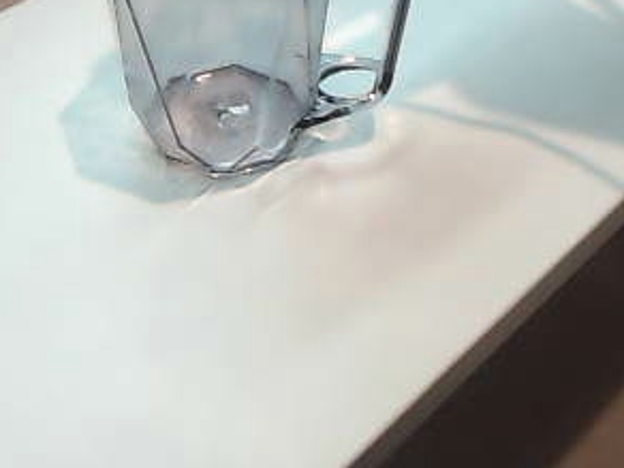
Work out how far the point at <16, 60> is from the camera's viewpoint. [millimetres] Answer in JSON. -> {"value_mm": 401}
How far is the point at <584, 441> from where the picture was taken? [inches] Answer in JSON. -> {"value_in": 45.6}
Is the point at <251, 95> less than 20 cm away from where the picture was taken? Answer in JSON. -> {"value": false}
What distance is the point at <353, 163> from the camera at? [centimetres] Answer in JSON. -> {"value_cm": 37.2}
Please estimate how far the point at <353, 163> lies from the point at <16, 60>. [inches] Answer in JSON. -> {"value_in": 5.8}
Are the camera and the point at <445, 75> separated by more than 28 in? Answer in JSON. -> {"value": false}
